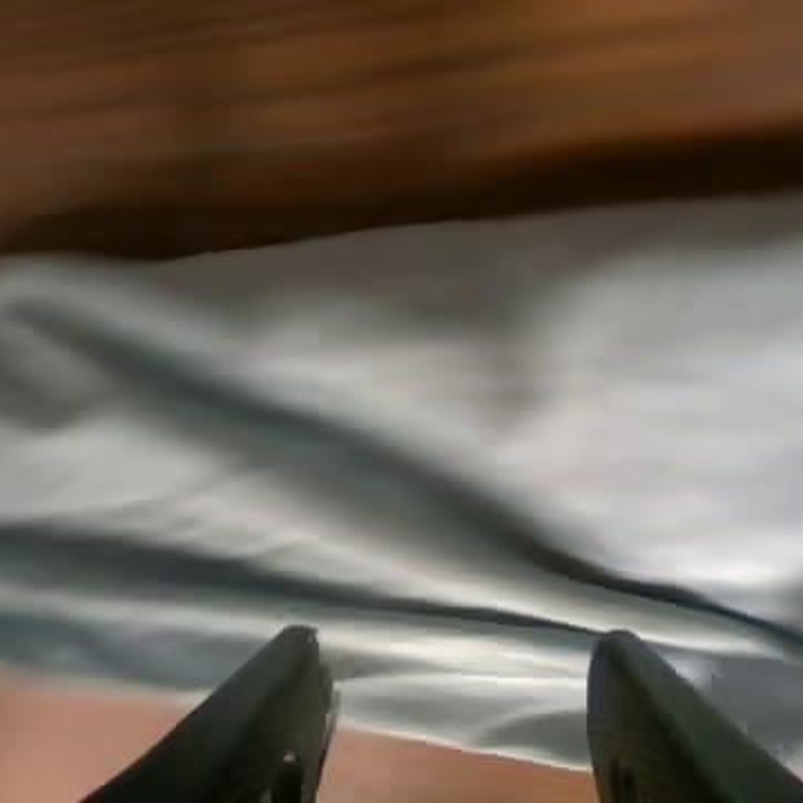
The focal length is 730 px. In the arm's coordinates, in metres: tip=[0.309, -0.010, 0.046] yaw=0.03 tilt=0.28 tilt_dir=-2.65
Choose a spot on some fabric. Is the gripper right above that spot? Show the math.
Fabric: pixel (469, 442)
Going straight down, the gripper lands at: (529, 431)
Offset right in the picture ≈ -0.012 m
Offset up in the picture ≈ -0.006 m
Picture right, in the arm's axes = (cos(yaw), sin(yaw)) = (cos(0.03), sin(0.03)) = (1.000, 0.030)
Picture up, in the arm's axes = (-sin(yaw), cos(yaw)) = (-0.030, 1.000)
Move = offset right × picture right + offset up × picture up = -0.012 × (1.000, 0.030) + (-0.006) × (-0.030, 1.000) = (-0.012, -0.006) m
Target = tip + move = (0.309, -0.010) + (-0.012, -0.006) = (0.297, -0.016) m
Distance to move = √((-0.012)² + (-0.006)²) = 0.013 m
Lined up (within 0.02 m)? 0.013 < 0.02, so yes
